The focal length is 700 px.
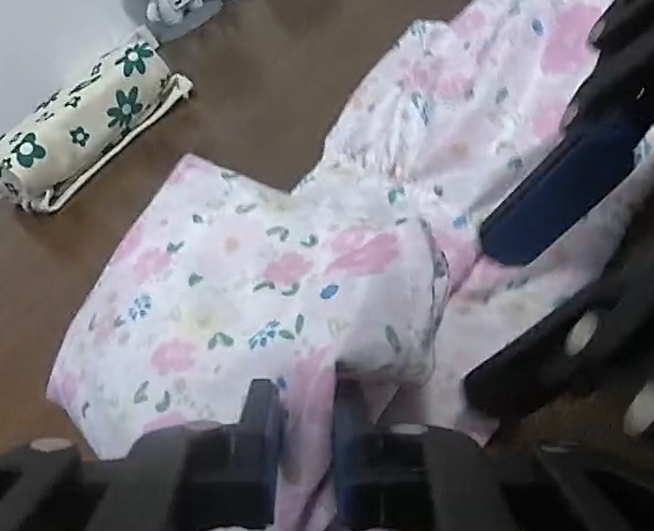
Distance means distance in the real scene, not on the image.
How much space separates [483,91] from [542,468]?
0.592 feet

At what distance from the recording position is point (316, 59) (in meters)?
0.460

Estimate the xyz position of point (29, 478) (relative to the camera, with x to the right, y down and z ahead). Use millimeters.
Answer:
(-39, 29, 84)

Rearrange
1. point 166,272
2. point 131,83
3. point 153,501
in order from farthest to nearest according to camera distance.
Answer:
point 131,83, point 166,272, point 153,501

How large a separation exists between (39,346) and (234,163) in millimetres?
151

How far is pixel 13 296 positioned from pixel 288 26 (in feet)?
1.014

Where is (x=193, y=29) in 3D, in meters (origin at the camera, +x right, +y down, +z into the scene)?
(-0.146, -0.259, 0.726)

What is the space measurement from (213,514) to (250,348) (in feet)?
0.253

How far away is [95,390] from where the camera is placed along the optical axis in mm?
208

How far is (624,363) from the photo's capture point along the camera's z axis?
12.3 cm

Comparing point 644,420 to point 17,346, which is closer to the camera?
point 644,420

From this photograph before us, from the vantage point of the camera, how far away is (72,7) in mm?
710

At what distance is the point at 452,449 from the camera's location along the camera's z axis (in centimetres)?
10.0

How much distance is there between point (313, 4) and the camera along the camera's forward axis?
0.574 m

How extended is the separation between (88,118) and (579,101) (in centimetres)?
41.7

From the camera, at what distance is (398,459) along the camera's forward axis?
110 mm

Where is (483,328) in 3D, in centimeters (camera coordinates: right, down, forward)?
(4.5, 1.8, 19.6)

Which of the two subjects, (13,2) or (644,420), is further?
(13,2)

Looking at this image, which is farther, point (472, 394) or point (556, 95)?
point (556, 95)

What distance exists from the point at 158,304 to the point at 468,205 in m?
0.106

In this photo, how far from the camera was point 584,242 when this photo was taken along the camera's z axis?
0.667 ft

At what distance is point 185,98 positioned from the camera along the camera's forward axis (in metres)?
0.540

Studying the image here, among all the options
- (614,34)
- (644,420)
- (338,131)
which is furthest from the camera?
(338,131)
